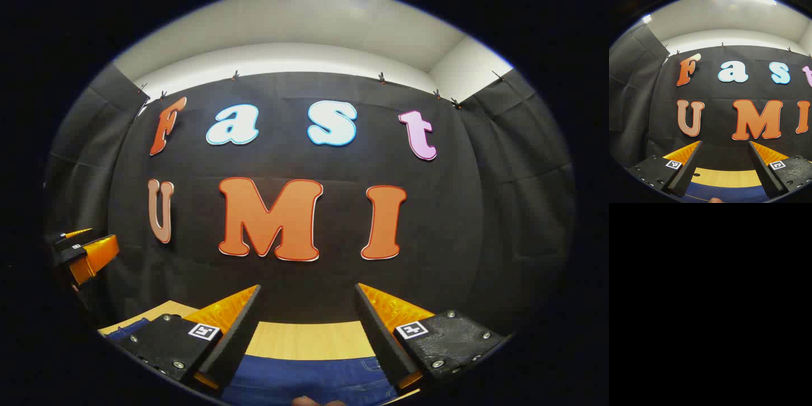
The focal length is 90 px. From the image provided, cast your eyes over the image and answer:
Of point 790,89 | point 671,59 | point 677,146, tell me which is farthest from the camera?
point 671,59

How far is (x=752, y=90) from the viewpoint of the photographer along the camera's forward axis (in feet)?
1.907

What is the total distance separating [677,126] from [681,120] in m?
0.098

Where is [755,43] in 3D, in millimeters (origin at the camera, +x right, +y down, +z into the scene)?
(463, -756, 720)

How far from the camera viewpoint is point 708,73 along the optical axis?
742mm

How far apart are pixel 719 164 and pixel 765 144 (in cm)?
41.8

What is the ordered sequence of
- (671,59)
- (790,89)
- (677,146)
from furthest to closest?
(671,59), (677,146), (790,89)

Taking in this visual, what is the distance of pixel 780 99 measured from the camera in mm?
488

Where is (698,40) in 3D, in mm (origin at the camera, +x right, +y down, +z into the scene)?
(-222, -954, 988)

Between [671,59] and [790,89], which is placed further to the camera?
[671,59]

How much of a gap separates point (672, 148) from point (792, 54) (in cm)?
162.0

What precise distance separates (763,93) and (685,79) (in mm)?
678

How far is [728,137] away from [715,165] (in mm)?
348

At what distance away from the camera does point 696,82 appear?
0.759 m

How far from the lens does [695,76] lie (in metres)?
0.778

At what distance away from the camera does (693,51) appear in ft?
2.939

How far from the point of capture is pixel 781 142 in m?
0.411

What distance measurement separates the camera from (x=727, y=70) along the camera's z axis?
68.2cm

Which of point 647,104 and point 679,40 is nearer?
point 647,104

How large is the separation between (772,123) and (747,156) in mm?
354

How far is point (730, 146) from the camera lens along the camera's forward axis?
57.2 centimetres

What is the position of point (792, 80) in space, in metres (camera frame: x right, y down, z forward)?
(0.634, -0.203, 0.479)
